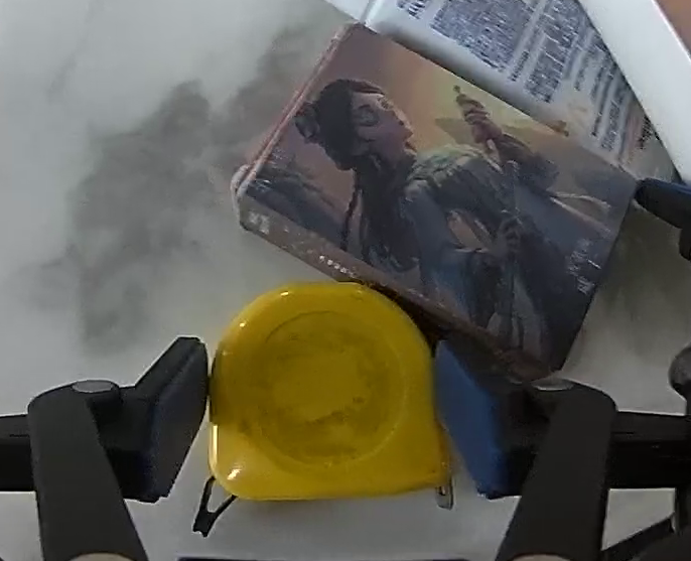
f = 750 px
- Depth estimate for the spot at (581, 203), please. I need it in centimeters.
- 18.2 centimeters
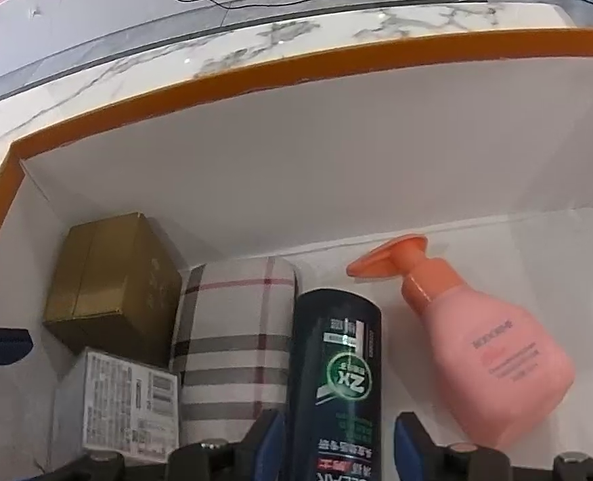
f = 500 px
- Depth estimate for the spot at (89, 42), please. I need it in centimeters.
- 173.0 centimeters
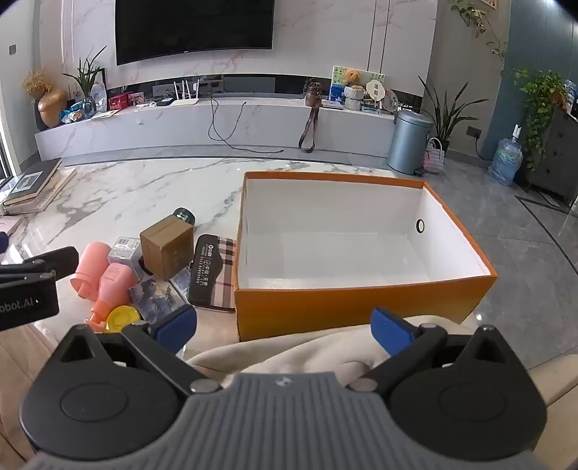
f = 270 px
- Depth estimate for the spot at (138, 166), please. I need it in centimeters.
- 65.9 centimeters
